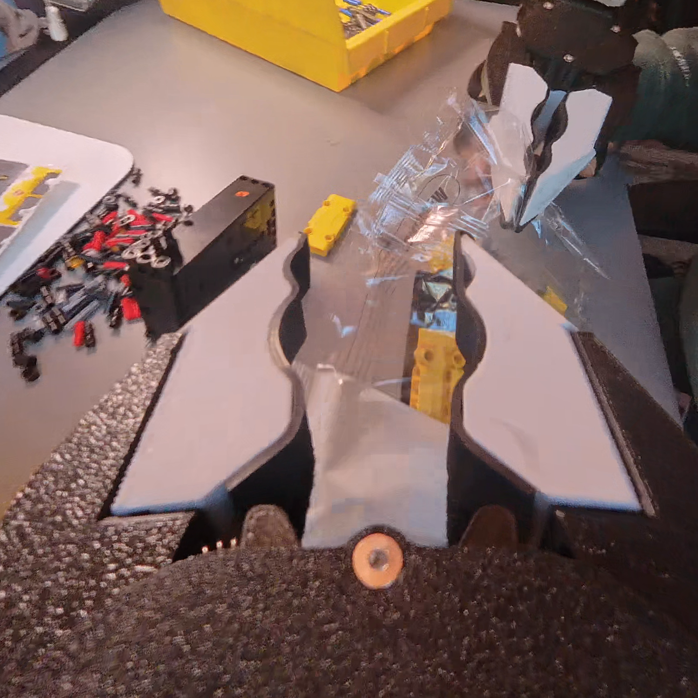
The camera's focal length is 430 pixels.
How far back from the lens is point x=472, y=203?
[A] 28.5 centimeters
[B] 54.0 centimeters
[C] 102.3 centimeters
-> [A]
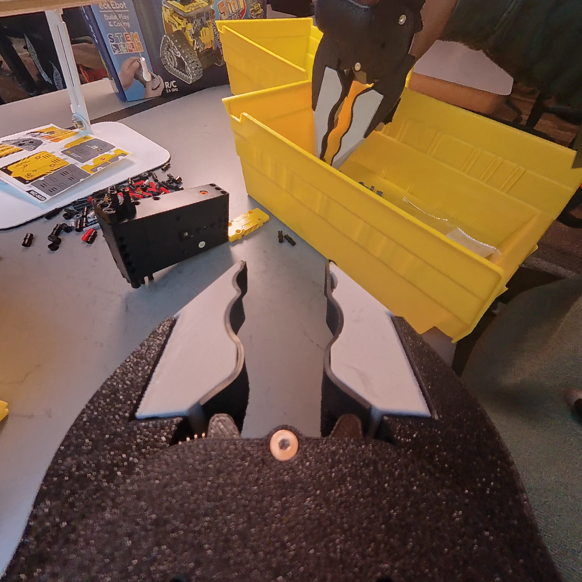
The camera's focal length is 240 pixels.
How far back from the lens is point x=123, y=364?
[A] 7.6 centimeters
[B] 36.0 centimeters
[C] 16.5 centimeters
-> [A]
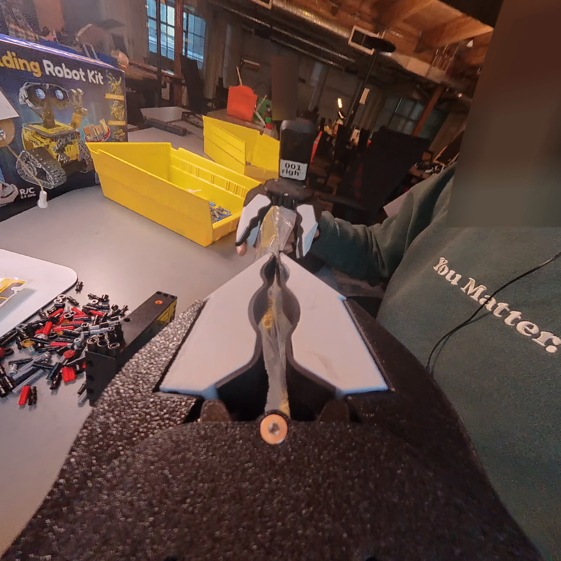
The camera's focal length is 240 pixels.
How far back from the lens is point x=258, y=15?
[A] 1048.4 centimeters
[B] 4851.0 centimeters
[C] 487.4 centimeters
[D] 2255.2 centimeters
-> [C]
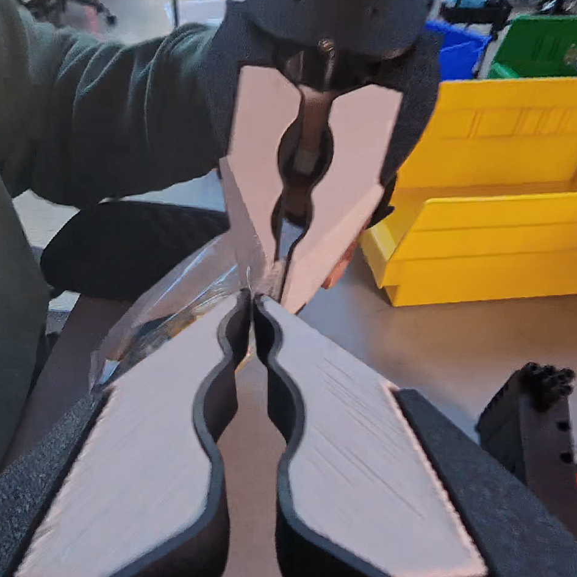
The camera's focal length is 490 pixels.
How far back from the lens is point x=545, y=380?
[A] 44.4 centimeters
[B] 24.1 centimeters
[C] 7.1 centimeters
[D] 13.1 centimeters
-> [B]
